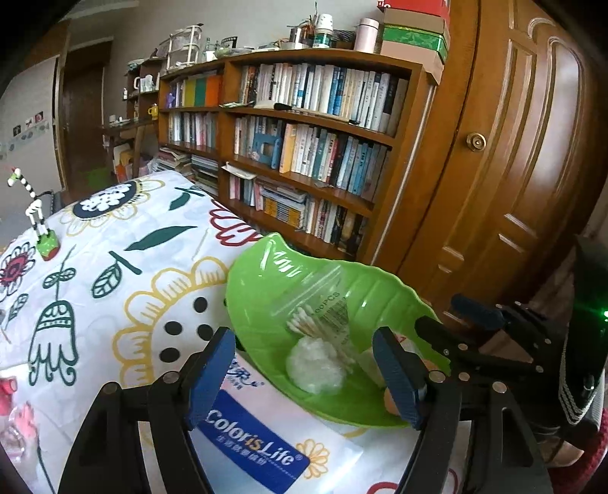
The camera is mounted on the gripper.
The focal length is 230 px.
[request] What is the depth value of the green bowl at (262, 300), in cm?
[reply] approx. 22.9 cm
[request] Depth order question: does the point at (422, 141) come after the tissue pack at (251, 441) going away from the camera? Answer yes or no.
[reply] yes
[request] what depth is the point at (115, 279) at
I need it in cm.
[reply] approx. 21.7 cm
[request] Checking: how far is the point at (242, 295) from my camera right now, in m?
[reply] approx. 0.204 m
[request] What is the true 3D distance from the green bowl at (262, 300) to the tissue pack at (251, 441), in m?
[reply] approx. 0.142 m
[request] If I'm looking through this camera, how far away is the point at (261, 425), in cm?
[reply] approx. 11.4 cm
